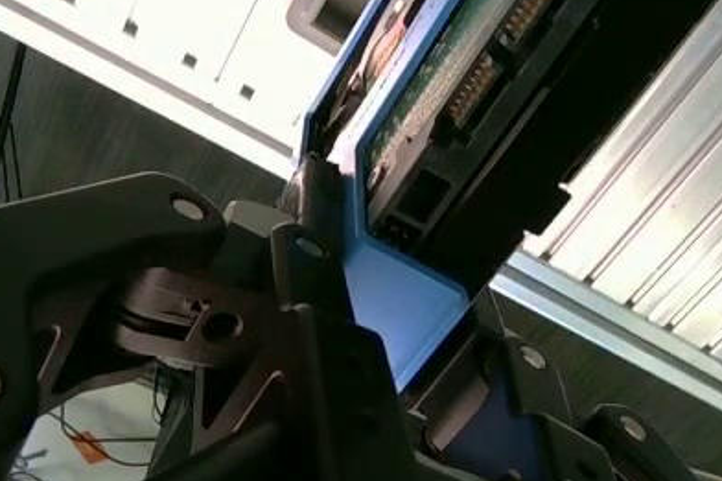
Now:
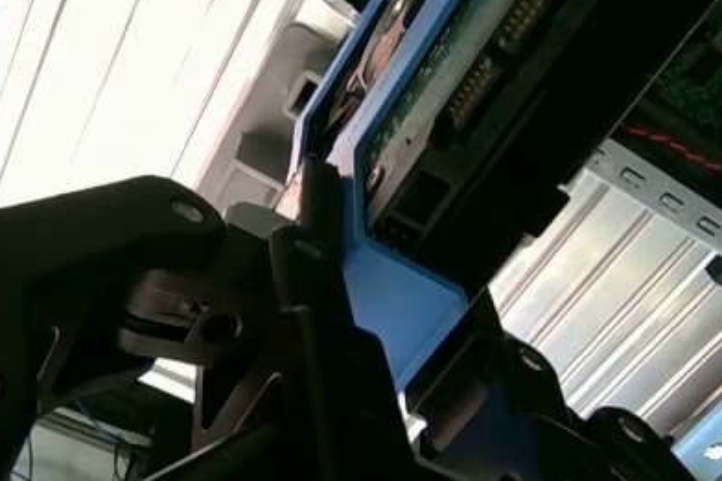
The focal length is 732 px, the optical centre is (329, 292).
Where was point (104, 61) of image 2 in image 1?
out of view
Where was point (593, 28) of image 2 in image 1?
moved
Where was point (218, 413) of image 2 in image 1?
on the gripper
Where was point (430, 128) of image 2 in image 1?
moved
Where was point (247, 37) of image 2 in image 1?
out of view
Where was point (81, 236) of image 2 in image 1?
on the gripper
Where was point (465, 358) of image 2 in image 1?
on the gripper
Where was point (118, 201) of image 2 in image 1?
on the gripper
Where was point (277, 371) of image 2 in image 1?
on the gripper
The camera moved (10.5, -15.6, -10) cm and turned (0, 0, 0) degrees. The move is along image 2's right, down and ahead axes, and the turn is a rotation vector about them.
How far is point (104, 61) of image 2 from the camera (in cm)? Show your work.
In image 1: out of view, so can't triangulate
Depth: about 45.3 cm
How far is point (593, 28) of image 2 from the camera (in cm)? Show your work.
In image 1: it moved, so can't triangulate
Depth: about 11.2 cm
